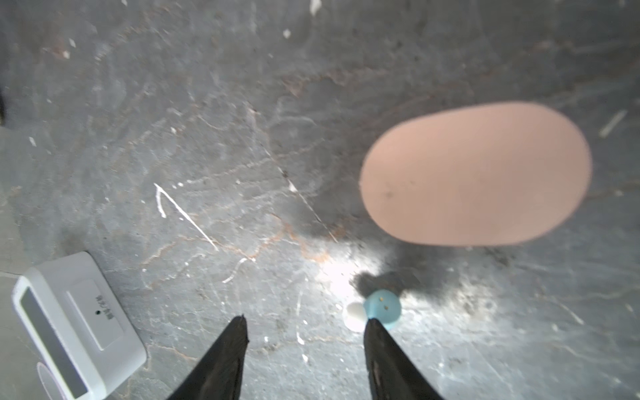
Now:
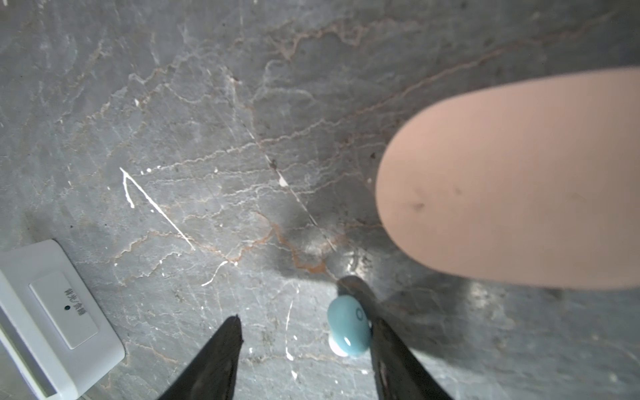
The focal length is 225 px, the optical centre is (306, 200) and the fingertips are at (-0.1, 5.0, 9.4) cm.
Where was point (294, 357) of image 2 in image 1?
[305, 341]
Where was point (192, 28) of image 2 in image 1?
[221, 74]
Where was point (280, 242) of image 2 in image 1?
[291, 237]
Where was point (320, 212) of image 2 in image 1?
[322, 210]
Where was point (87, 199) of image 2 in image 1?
[122, 212]
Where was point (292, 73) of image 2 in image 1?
[298, 105]
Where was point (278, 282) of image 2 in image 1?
[290, 273]
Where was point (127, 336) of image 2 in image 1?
[150, 339]
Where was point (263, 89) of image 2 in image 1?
[277, 118]
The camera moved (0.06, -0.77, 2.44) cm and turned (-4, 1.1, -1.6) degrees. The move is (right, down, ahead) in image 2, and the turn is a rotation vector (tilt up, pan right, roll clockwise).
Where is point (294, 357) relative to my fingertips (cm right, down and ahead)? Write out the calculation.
In image 1: (305, 341)
Lens distortion: small
Corrected for the turn = (305, 341) rotated by (4, -1.1, 1.6) degrees = (297, 320)
Shift in y = 320 - 357 = -37 px
Pixels from centre = 320 - 200 = 120 px
Depth = (focal length × move down - pixels from centre × move ahead) / shift = (225 × (-0.77) - 120 × 2.44) / (-37) = (-173.25 - 292.8) / (-37) = -466.05 / (-37) = 12.6 cm
Right of the camera ≈ -0.7 cm
Down from the camera ≈ 8.2 cm
From the fingertips = (right, down, depth) - fingertips = (-0.7, 8.2, 12.6) - (-0.1, 5.0, 9.4) = (-0.6, 3.2, 3.2) cm
Between the fingers? no
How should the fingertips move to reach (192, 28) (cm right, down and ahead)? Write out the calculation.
In image 1: (221, 74)
Lens distortion: small
Corrected for the turn = (221, 74) rotated by (4, -1.1, 1.6) degrees = (216, 49)
Shift in x = 216 - 192 = 24 px
Pixels from centre = 216 - 306 = -90 px
Depth = (focal length × move right - pixels from centre × move ahead) / shift = (225 × 0.06 - (-90) × 2.44) / 24 = (13.5 - (-219.6)) / 24 = 233.1 / 24 = 9.7 cm
Right of the camera ≈ -4.9 cm
Down from the camera ≈ -7.0 cm
From the fingertips = (right, down, depth) - fingertips = (-4.9, -7.0, 9.7) - (-0.1, 5.0, 9.4) = (-4.8, -12.0, 0.3) cm
Between the fingers? no
